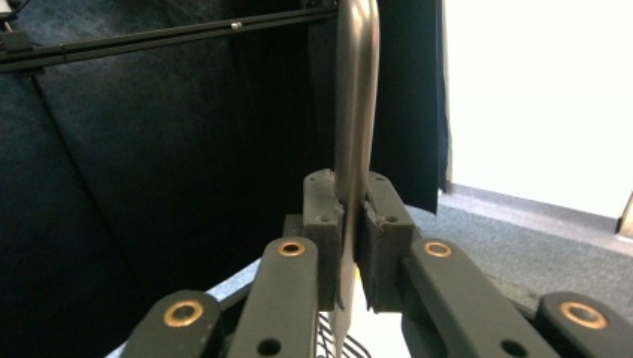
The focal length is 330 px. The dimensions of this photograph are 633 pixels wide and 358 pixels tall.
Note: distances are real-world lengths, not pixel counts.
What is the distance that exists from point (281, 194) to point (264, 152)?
7.90 inches

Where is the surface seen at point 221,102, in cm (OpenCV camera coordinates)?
(-30.7, -25.4, 107.1)

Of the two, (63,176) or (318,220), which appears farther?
(63,176)

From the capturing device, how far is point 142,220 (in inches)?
39.72

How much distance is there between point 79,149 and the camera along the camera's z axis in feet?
2.88

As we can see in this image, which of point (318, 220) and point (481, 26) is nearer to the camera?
point (318, 220)

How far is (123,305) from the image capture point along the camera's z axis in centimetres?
102.5

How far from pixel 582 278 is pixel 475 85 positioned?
0.93 m

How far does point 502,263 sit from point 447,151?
2.322 feet

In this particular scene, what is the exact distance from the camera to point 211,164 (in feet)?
3.62

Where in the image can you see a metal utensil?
(356, 97)

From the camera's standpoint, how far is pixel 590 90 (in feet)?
4.09

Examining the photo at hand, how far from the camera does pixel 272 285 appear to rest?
0.199ft

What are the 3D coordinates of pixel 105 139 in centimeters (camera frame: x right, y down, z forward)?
(-58.9, -11.1, 90.6)

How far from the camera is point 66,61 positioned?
0.74 m

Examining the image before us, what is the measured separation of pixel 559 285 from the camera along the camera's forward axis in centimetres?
118.7

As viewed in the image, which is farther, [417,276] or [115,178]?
[115,178]

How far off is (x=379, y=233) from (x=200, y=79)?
1052mm
